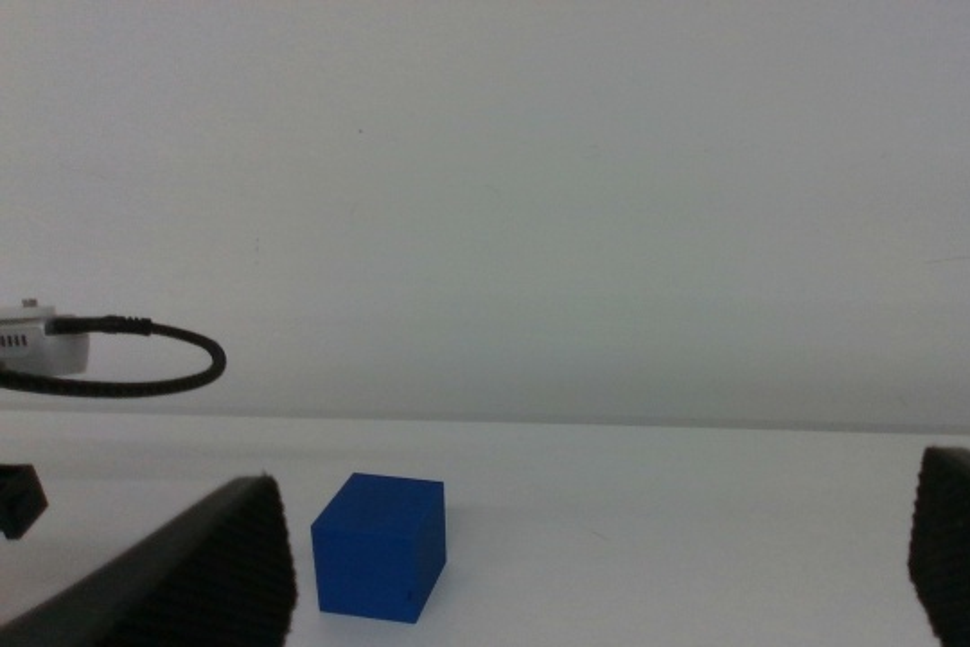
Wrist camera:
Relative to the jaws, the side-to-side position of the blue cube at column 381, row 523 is 10.2 cm left.
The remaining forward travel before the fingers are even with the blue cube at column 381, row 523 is 24.5 cm.
